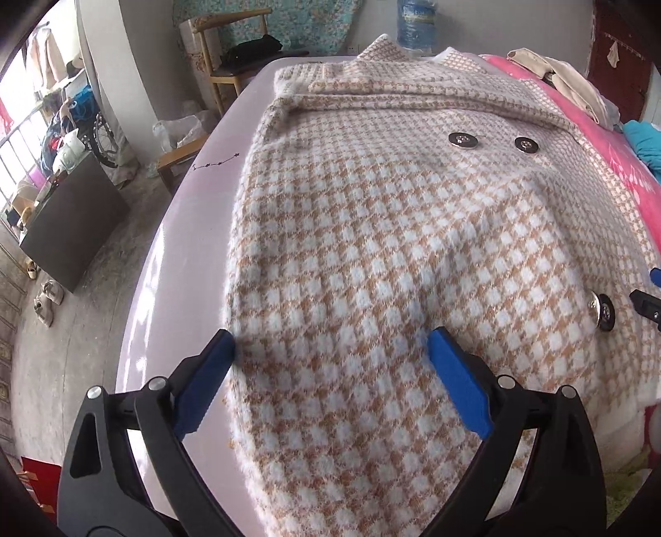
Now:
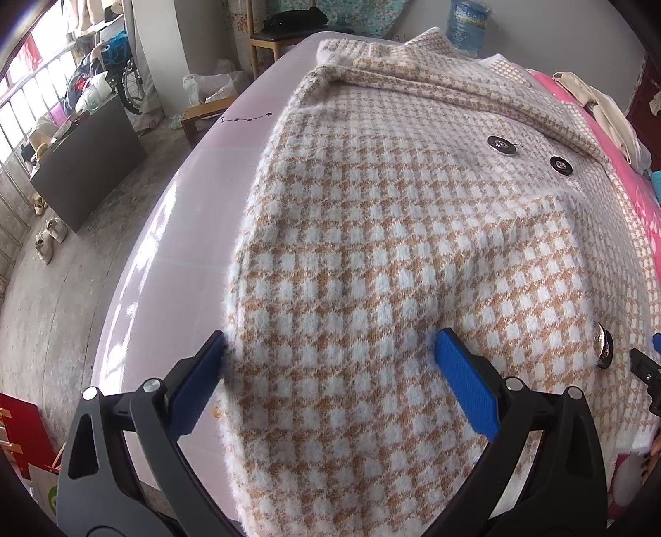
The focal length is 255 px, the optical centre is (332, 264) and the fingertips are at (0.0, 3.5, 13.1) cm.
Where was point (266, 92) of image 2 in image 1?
[231, 132]
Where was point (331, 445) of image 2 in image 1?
[342, 457]
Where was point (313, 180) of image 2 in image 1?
[285, 214]
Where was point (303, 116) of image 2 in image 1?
[268, 153]
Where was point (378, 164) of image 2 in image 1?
[344, 187]
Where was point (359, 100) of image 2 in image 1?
[319, 125]
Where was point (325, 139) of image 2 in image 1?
[291, 172]
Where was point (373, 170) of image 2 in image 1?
[339, 194]
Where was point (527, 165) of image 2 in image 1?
[491, 153]
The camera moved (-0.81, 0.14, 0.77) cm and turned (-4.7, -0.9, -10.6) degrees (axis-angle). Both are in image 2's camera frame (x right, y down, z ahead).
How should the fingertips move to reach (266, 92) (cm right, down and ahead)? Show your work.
Same point in image 1: (231, 132)
Lens distortion: too large to triangulate
Estimated depth ~ 22.6 cm
Right of the camera ~ -7.3 cm
Down from the camera ~ -18.8 cm
From the fingertips = (right, down, depth) - fingertips = (-7.3, -18.8, 22.6) - (0.0, 3.5, 13.1) = (-7.3, -22.3, 9.5) cm
Would the fingertips close on that exact spot? no
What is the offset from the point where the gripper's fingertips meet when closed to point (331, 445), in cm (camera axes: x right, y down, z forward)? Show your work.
Same point in image 1: (342, 457)
Lens distortion: too large to triangulate
Estimated depth ~ 8.1 cm
Right of the camera ~ 0.0 cm
Down from the camera ~ 7.1 cm
From the fingertips = (right, down, depth) - fingertips = (0.0, 7.1, 8.1) - (0.0, 3.5, 13.1) = (0.0, 3.6, -5.0) cm
Would the fingertips close on that exact spot? no
